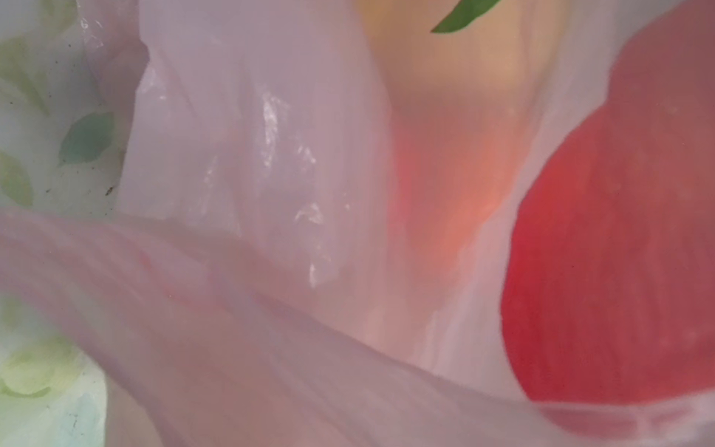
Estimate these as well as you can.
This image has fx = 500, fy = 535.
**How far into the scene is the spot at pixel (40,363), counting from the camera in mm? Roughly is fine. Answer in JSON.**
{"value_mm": 182}

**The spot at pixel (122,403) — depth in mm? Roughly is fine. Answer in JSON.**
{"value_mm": 183}

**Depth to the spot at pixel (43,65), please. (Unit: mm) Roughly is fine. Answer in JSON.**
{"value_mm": 182}

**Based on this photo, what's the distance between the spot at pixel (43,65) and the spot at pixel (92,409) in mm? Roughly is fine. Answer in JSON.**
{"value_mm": 133}

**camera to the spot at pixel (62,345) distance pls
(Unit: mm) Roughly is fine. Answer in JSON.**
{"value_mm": 185}

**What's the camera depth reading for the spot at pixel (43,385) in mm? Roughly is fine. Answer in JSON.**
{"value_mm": 183}

